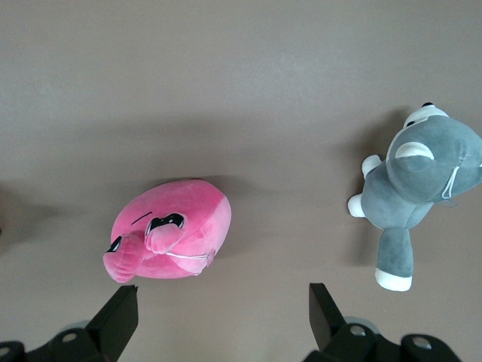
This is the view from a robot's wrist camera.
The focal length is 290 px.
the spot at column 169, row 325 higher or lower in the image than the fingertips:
lower
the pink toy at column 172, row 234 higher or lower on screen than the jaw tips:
higher
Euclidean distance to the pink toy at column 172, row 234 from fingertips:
17.7 cm
